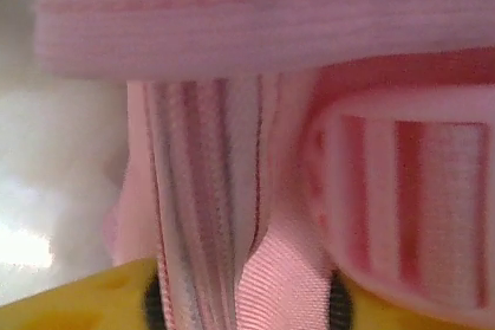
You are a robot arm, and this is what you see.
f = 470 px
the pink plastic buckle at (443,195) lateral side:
Right
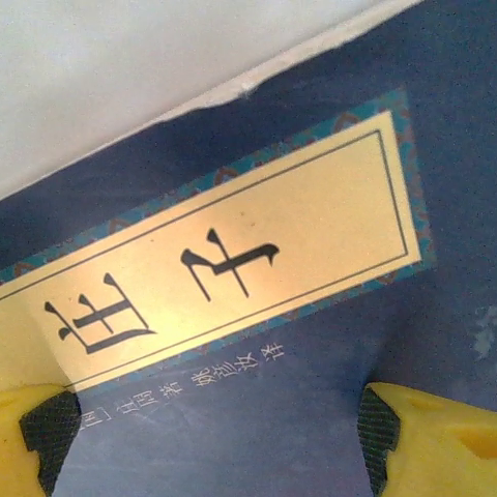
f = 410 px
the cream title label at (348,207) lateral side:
Right
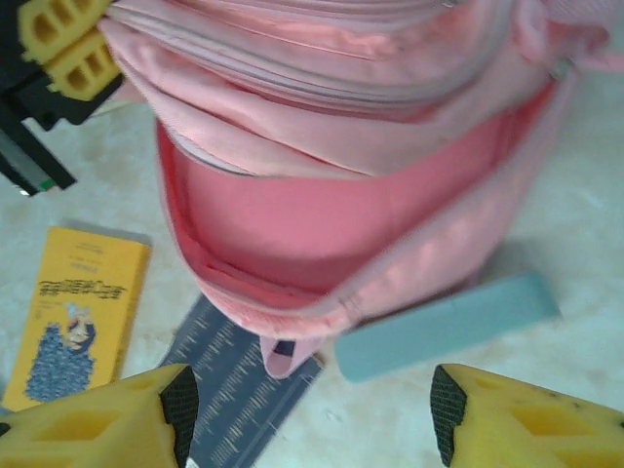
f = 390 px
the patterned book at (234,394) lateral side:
Left
